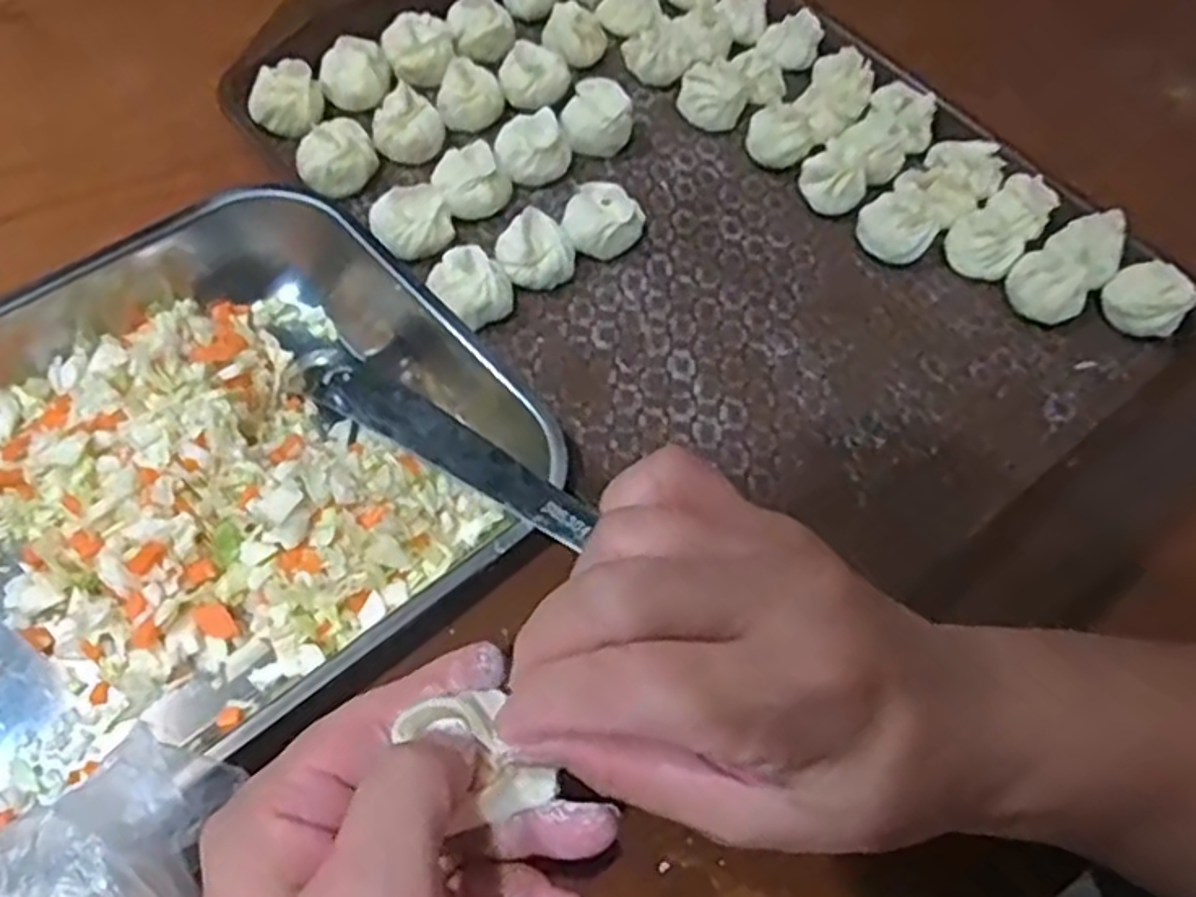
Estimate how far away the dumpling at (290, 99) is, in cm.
41.3
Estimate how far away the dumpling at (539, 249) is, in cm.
38.3
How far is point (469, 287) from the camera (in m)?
0.359
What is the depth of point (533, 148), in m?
0.398
